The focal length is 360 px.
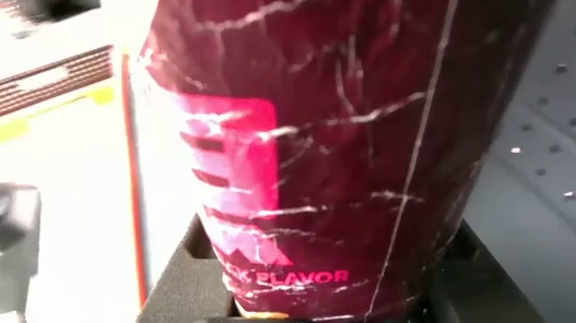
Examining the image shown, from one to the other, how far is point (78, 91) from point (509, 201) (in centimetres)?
69.6

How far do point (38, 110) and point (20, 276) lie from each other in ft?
1.16

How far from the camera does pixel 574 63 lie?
0.736 ft

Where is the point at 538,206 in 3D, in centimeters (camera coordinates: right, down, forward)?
(19.4, 3.5, 27.1)

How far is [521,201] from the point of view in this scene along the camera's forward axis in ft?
0.91

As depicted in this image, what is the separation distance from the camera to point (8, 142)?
0.66m

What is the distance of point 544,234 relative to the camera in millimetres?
255

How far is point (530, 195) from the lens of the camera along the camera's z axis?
279 millimetres

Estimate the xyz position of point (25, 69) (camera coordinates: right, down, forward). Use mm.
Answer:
(-444, -157, 608)

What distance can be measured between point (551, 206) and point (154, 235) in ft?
1.02

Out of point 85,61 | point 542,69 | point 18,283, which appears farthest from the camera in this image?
point 85,61

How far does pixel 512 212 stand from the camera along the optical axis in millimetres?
274

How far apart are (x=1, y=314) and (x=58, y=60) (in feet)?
1.37

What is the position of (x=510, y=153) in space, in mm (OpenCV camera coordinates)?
(186, -7, 293)

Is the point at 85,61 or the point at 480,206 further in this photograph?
the point at 85,61

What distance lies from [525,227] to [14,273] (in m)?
0.53

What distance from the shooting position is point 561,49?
230 mm

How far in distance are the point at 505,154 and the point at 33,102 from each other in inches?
28.66

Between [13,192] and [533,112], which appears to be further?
[13,192]

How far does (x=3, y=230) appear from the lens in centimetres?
44.9

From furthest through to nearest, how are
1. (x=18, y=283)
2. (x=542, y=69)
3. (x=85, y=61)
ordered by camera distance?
(x=85, y=61)
(x=18, y=283)
(x=542, y=69)

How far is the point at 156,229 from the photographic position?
0.29 m

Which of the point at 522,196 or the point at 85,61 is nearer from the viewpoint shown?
the point at 522,196
